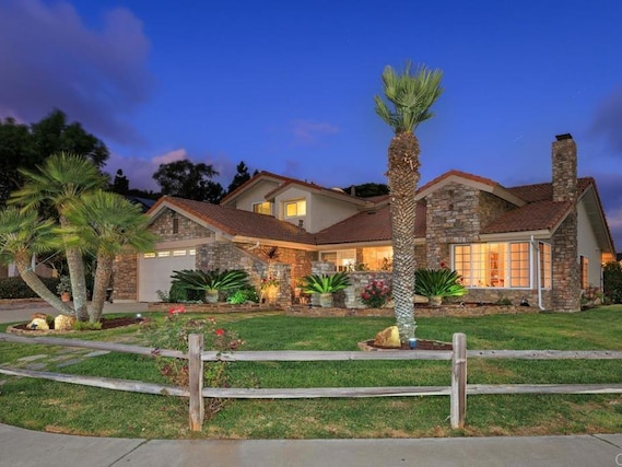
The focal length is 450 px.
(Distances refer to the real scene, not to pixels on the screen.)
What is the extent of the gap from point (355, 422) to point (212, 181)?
140ft

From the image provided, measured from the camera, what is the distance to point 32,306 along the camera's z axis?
2074 cm

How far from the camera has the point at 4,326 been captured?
1352 cm

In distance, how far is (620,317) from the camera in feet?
49.2

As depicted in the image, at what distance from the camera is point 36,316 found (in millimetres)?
12527

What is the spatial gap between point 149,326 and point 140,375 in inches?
59.1

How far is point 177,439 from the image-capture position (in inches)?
194

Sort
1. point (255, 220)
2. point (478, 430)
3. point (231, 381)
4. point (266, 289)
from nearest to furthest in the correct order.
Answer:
point (478, 430), point (231, 381), point (266, 289), point (255, 220)

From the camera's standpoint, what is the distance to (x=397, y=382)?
21.9 feet

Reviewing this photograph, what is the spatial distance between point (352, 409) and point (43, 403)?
4217 mm

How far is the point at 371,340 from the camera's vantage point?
9.35 m

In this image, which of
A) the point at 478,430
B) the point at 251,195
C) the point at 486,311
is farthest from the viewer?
the point at 251,195

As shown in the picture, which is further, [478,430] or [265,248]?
[265,248]

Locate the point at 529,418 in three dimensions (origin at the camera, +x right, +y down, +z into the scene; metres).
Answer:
(2.66, 2.24, 5.40)

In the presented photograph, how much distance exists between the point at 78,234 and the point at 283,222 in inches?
519

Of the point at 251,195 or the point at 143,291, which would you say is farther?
the point at 251,195

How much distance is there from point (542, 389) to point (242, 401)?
147 inches

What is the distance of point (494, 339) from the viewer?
32.5ft

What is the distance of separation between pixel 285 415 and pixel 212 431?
91cm

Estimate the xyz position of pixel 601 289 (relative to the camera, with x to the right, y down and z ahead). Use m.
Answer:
(14.86, 2.85, 22.61)

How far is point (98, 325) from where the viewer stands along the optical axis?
483 inches

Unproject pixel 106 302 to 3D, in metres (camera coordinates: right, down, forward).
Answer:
(-10.41, 3.51, 23.22)
